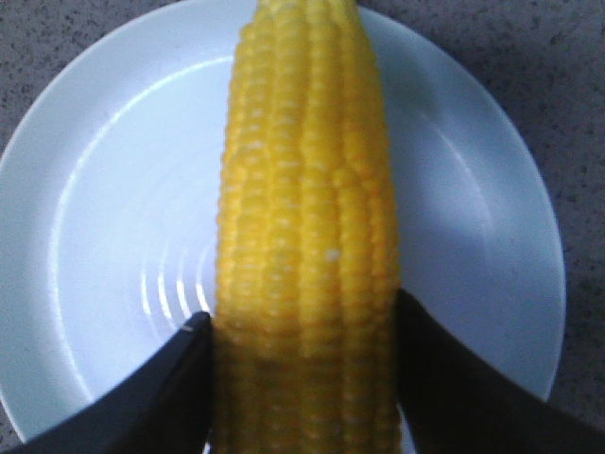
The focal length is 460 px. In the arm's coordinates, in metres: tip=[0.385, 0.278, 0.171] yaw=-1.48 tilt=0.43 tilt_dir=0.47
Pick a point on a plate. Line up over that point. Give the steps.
Plate: at (110, 169)
Going straight down, the gripper lands at: (311, 343)
Offset right in the image ≈ -0.077 m
Offset up in the image ≈ 0.051 m
Image right, in the arm's axes = (cos(yaw), sin(yaw)) = (cos(-1.48), sin(-1.48)) = (0.091, -0.996)
Image up, in the arm's axes = (-sin(yaw), cos(yaw)) = (0.996, 0.091)
Move = offset right × image right + offset up × image up = -0.077 × (0.091, -0.996) + 0.051 × (0.996, 0.091) = (0.044, 0.081) m
New position = tip + move = (0.385, 0.278) + (0.044, 0.081) = (0.429, 0.359) m
Distance to move = √(0.044² + 0.081²) = 0.092 m
Lined up before moving (within 0.02 m)? 0.092 ≥ 0.02, so no
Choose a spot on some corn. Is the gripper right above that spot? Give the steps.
Corn: at (307, 269)
Going straight down, the gripper lands at: (311, 343)
Offset right in the image ≈ 0.003 m
Offset up in the image ≈ 0.020 m
Image right, in the arm's axes = (cos(yaw), sin(yaw)) = (cos(-1.48), sin(-1.48)) = (0.091, -0.996)
Image up, in the arm's axes = (-sin(yaw), cos(yaw)) = (0.996, 0.091)
Move = offset right × image right + offset up × image up = 0.003 × (0.091, -0.996) + 0.020 × (0.996, 0.091) = (0.020, -0.001) m
New position = tip + move = (0.385, 0.278) + (0.020, -0.001) = (0.405, 0.277) m
Distance to move = √(0.020² + (-0.001)²) = 0.02002 m
Lined up (within 0.02 m)? 0.02002 ≥ 0.02, so no
